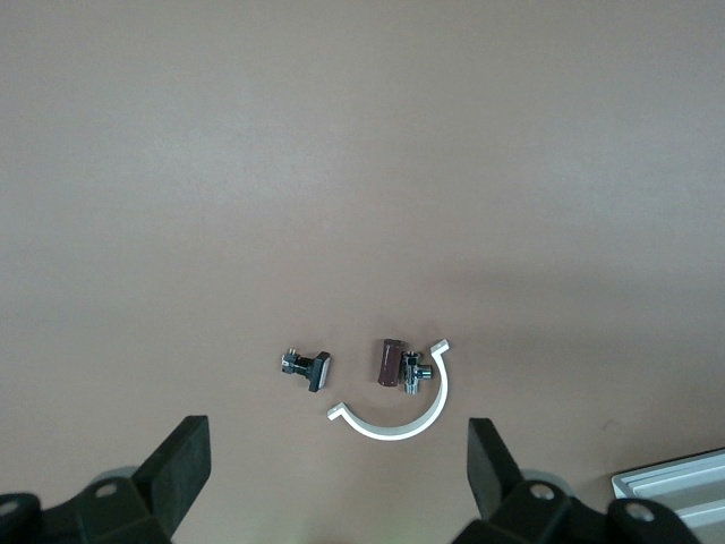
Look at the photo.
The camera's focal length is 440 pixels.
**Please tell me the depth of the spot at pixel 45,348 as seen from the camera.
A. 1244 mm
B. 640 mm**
B.

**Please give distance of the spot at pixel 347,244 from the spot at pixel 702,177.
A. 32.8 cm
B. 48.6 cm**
B.

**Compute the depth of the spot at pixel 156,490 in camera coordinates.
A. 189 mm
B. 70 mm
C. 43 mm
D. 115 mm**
D.

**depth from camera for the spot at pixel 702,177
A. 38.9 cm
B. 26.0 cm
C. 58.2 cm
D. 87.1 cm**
C.

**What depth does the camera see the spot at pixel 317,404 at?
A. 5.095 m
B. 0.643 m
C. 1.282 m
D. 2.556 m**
B.

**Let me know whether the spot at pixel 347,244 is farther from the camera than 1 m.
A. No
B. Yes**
A.

